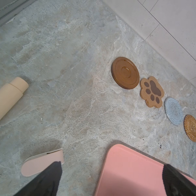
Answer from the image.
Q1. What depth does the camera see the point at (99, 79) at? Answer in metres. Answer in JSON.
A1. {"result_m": 0.327}

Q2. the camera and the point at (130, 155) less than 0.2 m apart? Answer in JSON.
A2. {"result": false}

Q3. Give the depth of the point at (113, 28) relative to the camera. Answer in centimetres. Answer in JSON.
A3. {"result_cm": 42.1}

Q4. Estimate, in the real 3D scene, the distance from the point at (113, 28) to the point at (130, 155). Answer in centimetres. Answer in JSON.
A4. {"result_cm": 41.6}

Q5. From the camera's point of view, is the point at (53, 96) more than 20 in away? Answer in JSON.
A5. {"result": false}

